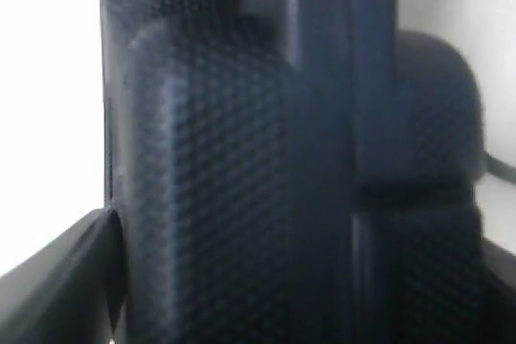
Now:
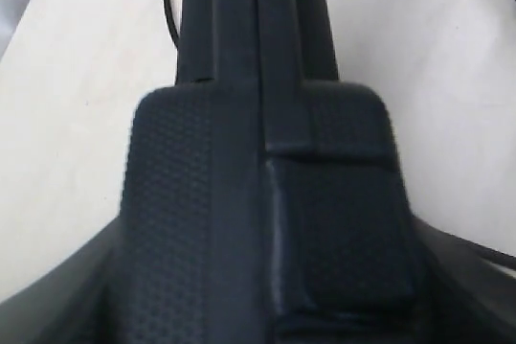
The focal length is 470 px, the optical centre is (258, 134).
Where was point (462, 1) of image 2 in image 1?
out of view
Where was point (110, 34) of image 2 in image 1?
out of view
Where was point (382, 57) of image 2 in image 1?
out of view
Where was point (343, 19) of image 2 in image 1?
out of view
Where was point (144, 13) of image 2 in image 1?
out of view
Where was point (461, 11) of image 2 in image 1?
out of view
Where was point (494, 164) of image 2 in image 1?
out of view
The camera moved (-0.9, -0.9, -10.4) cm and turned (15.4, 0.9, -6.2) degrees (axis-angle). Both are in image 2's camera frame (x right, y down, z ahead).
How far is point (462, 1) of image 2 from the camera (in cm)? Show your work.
Match in image 1: out of view, so can't triangulate
Estimated depth ≈ 33.6 cm
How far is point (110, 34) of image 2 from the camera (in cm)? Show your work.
Match in image 1: out of view, so can't triangulate
Estimated depth ≈ 49.2 cm
